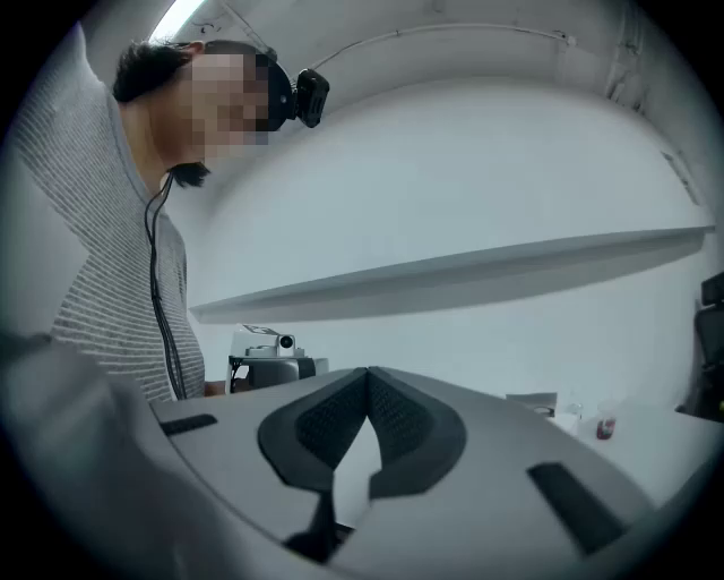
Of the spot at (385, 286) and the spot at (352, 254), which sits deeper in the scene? The spot at (385, 286).
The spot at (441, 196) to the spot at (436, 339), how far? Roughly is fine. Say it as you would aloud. Fifty-three centimetres.
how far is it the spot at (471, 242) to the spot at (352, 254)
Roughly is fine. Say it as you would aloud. Forty centimetres.
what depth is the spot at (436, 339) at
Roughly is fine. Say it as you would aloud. Sixty-three centimetres.
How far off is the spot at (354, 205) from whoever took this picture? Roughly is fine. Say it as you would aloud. Sixty-four centimetres.
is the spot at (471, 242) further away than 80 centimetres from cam No.
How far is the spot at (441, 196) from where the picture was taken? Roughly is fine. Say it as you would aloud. Fifty-two centimetres.
